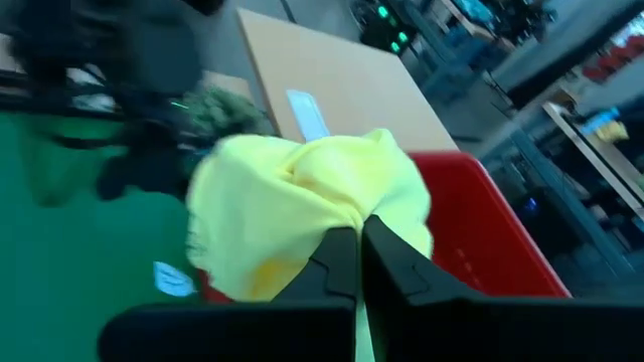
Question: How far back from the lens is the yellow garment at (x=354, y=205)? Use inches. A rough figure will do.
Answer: approx. 4 inches

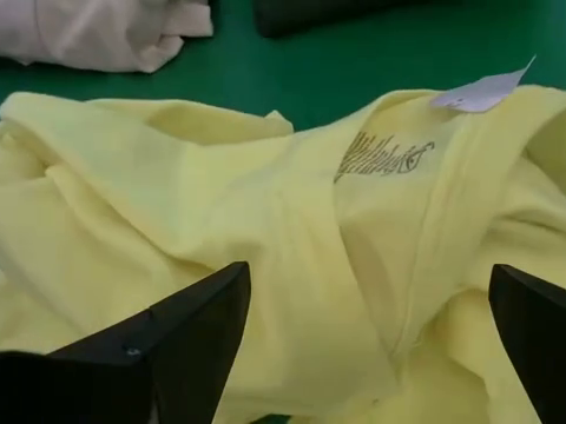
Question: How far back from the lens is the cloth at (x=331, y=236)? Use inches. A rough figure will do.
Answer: approx. 5 inches

